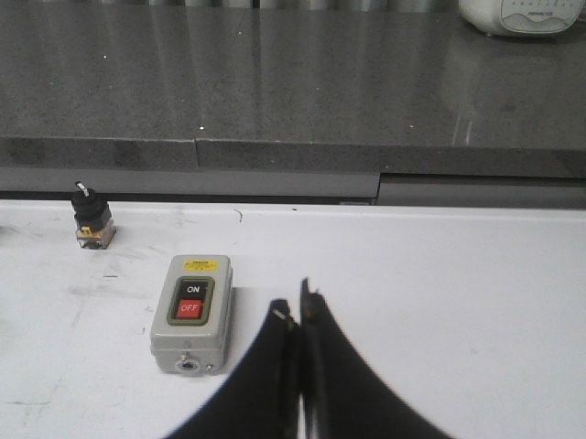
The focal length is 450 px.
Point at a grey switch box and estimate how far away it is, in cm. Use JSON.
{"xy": [189, 328], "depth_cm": 36.0}
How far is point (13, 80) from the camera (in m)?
0.639
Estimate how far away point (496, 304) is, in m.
0.457
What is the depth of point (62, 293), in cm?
45.5
